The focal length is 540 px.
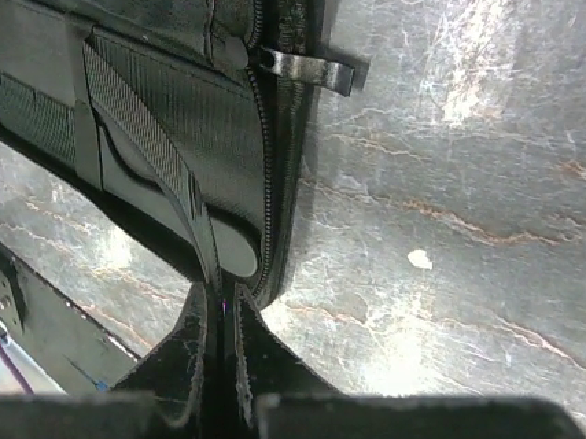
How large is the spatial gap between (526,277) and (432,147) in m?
0.041

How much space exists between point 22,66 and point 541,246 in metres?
0.232

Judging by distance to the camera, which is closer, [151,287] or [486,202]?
[486,202]

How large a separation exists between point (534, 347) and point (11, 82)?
25.3cm

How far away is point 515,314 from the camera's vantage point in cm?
15.0

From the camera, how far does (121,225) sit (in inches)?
9.38

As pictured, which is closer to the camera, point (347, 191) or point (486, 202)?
point (486, 202)

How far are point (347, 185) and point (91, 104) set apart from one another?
0.398 feet

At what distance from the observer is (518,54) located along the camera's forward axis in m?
0.123

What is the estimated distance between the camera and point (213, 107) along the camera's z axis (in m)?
0.173

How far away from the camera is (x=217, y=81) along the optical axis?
0.168 metres

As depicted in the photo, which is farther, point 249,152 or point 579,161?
point 249,152

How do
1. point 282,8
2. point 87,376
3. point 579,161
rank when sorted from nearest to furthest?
point 579,161 → point 282,8 → point 87,376

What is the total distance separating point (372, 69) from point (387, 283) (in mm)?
66

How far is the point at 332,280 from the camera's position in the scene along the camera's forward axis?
0.187 metres

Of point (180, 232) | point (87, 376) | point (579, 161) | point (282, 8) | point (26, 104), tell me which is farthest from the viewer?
point (87, 376)

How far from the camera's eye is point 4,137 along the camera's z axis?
0.915ft

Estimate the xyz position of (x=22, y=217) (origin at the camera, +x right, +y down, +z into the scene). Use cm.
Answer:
(-18.4, -0.1, 34.7)

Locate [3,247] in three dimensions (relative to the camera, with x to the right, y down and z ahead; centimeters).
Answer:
(-22.6, 2.2, 39.6)

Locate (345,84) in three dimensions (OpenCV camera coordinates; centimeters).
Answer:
(1.4, -3.7, 15.0)

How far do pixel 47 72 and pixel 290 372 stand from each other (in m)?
0.204

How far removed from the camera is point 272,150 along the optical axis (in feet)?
0.547

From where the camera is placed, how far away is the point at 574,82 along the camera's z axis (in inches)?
4.68
